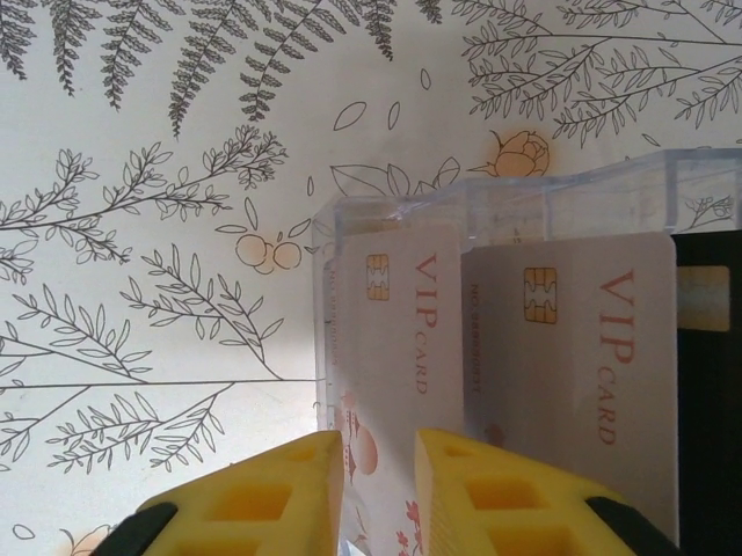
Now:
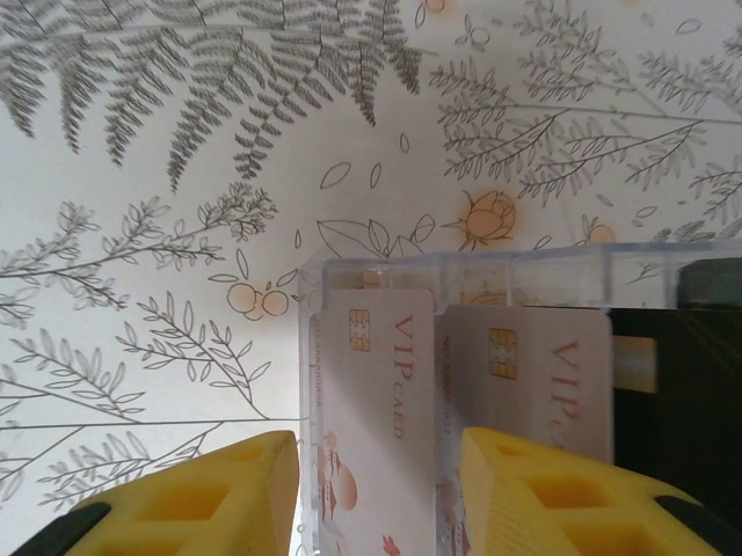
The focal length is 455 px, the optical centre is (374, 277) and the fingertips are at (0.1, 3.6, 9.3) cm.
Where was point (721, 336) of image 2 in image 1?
out of view
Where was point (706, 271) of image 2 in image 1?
out of view
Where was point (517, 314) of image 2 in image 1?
[558, 248]
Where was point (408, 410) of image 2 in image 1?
[432, 362]
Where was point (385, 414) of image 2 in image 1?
[407, 368]
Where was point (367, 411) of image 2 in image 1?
[387, 365]
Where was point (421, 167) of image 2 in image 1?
[444, 105]
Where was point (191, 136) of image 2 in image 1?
[194, 75]
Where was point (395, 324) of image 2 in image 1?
[417, 267]
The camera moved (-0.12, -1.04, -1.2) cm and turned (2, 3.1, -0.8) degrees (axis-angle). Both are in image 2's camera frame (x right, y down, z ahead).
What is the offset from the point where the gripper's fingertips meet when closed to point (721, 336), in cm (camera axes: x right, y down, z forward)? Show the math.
In image 1: out of view, so can't triangulate
Depth ≈ 8.0 cm
Right of the camera = (x - centre x) · depth / focal length = (721 - 374) · 8.0 / 455 = 6.1 cm
Down from the camera = (y - centre y) · depth / focal length = (336 - 277) · 8.0 / 455 = 1.0 cm
From the fingertips = (right, down, depth) - fingertips = (6.1, 1.0, 8.0) - (0.1, 3.6, 9.3) = (6.0, -2.6, -1.3) cm
Would closing now pinch that exact spot? no
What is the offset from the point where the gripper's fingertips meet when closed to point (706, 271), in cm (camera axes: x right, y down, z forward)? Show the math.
In image 1: out of view, so can't triangulate
Depth ≈ 9.1 cm
Right of the camera = (x - centre x) · depth / focal length = (706 - 374) · 9.1 / 455 = 6.6 cm
Down from the camera = (y - centre y) · depth / focal length = (271 - 277) · 9.1 / 455 = -0.1 cm
From the fingertips = (right, down, depth) - fingertips = (6.6, -0.1, 9.1) - (0.1, 3.6, 9.3) = (6.5, -3.7, -0.2) cm
Would closing now pinch that exact spot? no
